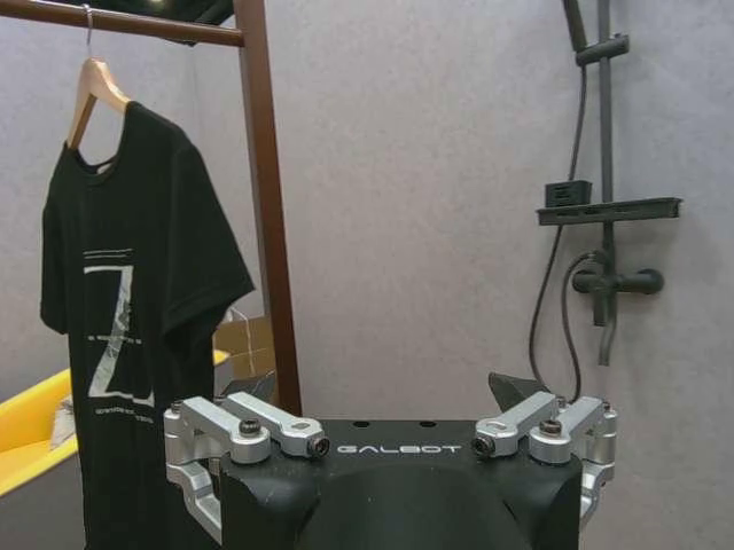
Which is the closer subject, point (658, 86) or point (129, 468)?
point (129, 468)

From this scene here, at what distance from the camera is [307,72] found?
58.19 inches

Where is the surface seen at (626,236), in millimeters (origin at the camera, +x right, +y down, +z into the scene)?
(570, -51, 871)

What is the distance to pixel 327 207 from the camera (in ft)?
4.901

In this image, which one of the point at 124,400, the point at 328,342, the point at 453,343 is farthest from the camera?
the point at 328,342

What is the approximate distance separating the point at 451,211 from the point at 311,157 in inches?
25.00

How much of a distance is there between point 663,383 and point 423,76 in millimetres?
986

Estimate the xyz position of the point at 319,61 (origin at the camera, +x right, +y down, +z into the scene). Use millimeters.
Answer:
(-172, -718, 1429)

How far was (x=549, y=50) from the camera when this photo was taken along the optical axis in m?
0.937

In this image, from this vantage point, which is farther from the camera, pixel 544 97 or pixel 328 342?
pixel 328 342

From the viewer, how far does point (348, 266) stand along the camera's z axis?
145.9 cm

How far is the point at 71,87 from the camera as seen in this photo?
62.49 inches

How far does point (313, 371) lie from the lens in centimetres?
165.3

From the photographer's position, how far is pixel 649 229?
841 millimetres

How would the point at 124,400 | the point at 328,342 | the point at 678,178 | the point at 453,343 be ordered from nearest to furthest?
the point at 124,400 < the point at 678,178 < the point at 453,343 < the point at 328,342

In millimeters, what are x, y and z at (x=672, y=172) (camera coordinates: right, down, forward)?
(622, -179, 806)

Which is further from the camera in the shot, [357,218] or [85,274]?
[357,218]

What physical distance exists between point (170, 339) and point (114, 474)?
238mm

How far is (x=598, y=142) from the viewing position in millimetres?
889

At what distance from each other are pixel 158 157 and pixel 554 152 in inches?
34.15

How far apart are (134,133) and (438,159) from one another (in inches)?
34.52

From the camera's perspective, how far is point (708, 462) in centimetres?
81.4

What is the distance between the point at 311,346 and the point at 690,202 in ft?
4.297
